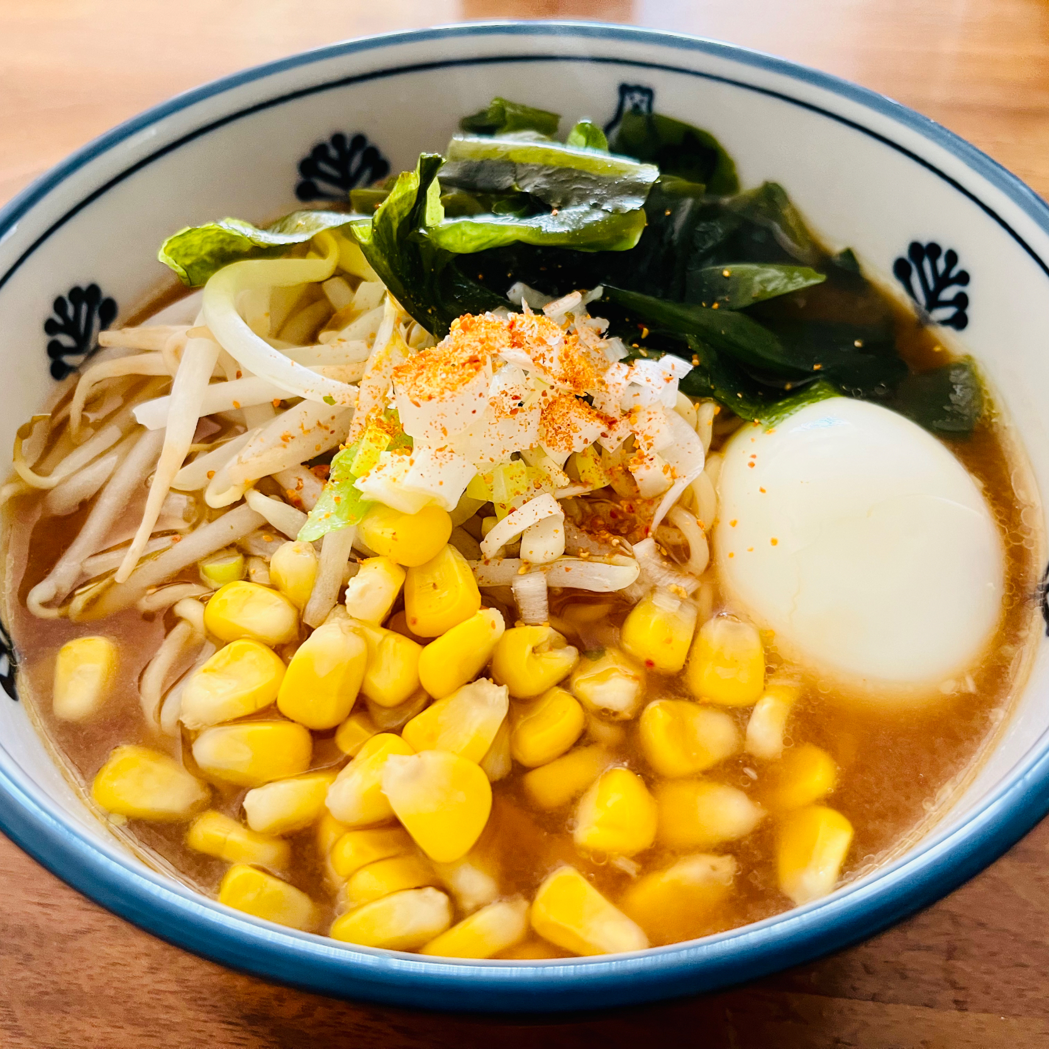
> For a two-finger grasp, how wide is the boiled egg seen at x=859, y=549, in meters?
0.04m
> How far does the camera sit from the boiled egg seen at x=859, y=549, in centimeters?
19cm
